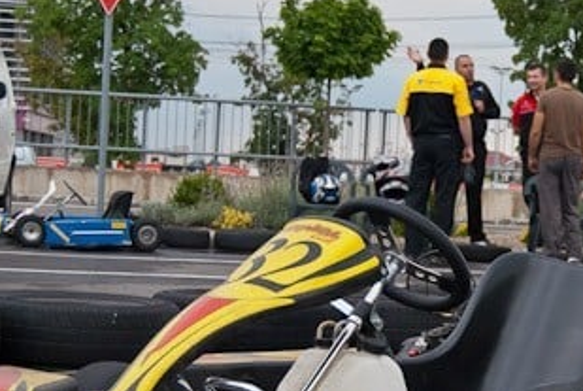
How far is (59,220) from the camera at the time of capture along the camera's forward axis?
15.5 meters

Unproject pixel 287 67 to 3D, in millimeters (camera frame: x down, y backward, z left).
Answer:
(-1791, -25130, 48)

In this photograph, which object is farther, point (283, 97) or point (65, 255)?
point (283, 97)

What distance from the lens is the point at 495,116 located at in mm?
16306

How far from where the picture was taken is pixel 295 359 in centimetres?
573

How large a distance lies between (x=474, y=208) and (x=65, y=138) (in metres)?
8.22

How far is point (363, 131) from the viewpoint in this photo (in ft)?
72.1

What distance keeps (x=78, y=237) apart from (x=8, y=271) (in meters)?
2.54

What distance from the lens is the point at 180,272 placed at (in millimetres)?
13723

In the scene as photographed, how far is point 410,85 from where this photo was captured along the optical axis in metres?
14.5

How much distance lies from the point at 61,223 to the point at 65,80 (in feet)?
108

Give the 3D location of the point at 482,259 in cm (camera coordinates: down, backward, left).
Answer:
(57, -1573, -168)

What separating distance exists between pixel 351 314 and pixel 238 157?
17019mm

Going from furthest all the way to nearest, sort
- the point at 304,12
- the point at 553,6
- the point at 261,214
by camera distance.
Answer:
the point at 553,6, the point at 304,12, the point at 261,214

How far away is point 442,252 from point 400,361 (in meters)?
0.55

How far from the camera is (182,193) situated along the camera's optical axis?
64.2ft

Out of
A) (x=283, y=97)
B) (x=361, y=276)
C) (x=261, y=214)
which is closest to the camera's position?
(x=361, y=276)

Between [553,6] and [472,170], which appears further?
[553,6]

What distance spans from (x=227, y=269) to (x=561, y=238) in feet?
9.30

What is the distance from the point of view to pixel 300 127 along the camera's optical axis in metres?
22.0

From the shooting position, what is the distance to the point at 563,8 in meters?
58.3

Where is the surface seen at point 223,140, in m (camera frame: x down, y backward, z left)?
(-0.68, -22.40, 0.84)

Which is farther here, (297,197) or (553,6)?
(553,6)
